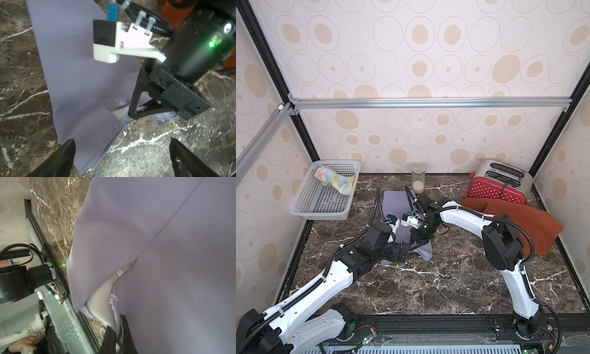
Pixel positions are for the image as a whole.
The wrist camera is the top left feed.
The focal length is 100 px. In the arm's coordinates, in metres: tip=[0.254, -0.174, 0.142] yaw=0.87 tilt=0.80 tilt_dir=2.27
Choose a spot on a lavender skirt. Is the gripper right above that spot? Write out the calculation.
Lavender skirt: pixel (73, 76)
Where the gripper would land: (111, 132)
Offset right in the image ≈ -0.094 m
Offset up in the image ≈ 0.118 m
Image right, in the arm's axes = (cos(yaw), sin(yaw)) = (cos(0.87), sin(0.87)) = (0.645, 0.764)
Image up, in the arm's axes = (-sin(yaw), cos(yaw)) = (-0.764, 0.645)
Move = offset right × image right + offset up × image up = -0.094 × (0.645, 0.764) + 0.118 × (-0.764, 0.645) = (-0.151, 0.004) m
New position = tip + move = (0.254, -0.174) + (-0.151, 0.004) = (0.103, -0.170) m
Length of the move = √((-0.151)² + 0.004²) = 0.151 m
Lined up (within 0.02 m)? 0.151 ≥ 0.02, so no
